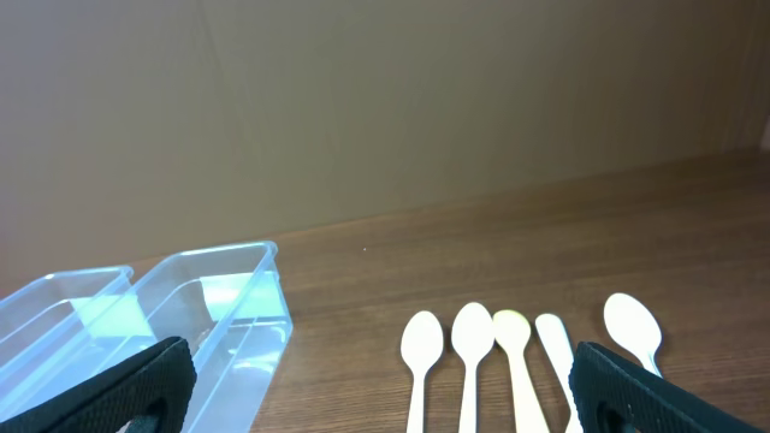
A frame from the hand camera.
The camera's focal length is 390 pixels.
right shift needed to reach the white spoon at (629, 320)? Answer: yes
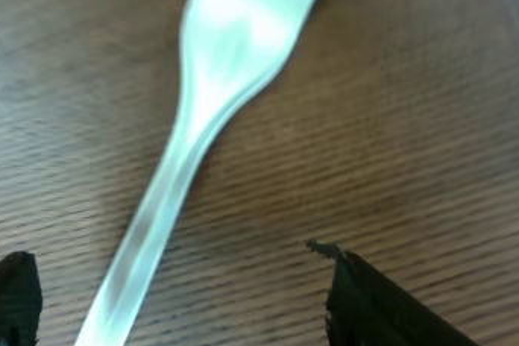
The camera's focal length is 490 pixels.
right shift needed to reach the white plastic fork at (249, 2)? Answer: yes
